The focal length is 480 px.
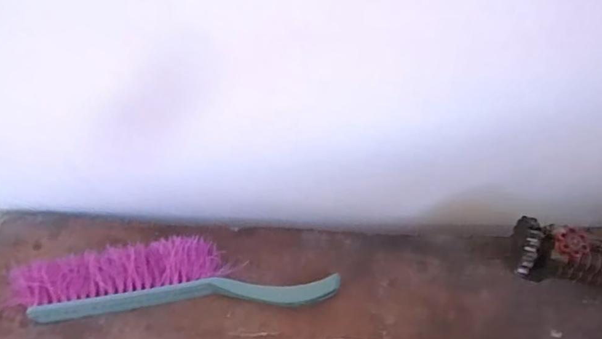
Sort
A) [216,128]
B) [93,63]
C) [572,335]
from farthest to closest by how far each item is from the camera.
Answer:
[216,128]
[93,63]
[572,335]

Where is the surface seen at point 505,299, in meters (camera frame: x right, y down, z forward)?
(0.250, 0.159, 0.550)

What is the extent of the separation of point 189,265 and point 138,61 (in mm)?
1506

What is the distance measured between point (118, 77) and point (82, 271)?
1.474 metres

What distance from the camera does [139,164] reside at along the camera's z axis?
2093 millimetres

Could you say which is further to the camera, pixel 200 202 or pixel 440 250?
pixel 200 202

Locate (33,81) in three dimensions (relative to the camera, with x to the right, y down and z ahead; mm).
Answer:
(-892, -292, 1737)

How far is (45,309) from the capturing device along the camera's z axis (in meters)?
0.543

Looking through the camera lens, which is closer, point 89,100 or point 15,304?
point 15,304

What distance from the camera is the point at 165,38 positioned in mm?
1857

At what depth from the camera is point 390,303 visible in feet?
1.816

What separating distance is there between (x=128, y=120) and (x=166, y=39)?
36.5cm

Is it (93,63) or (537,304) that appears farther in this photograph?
(93,63)

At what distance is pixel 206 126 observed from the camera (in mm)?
2094

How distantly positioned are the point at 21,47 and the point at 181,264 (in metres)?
1.437

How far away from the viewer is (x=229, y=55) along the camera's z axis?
6.410ft

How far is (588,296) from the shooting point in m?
0.546

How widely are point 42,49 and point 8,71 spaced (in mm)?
125

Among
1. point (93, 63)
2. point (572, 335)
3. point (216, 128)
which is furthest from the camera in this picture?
point (216, 128)

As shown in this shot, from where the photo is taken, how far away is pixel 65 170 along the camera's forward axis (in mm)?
1932

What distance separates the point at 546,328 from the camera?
52.8 centimetres

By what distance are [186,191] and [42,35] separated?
0.789 metres

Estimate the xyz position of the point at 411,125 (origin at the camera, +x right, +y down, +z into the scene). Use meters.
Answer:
(0.323, -0.126, 1.357)
